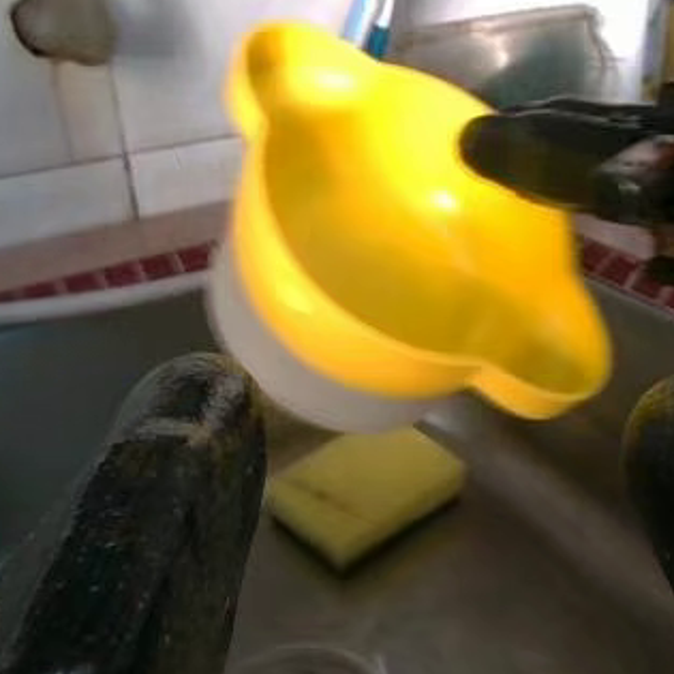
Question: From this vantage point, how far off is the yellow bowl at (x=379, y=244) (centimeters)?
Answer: Depth: 28.0 centimeters.

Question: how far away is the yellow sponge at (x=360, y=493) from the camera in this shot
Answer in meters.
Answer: I'd estimate 0.476 meters.

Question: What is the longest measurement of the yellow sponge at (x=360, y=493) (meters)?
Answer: It's about 0.098 meters long.

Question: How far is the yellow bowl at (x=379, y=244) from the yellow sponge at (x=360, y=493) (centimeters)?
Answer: Somewhere around 22.8 centimeters.

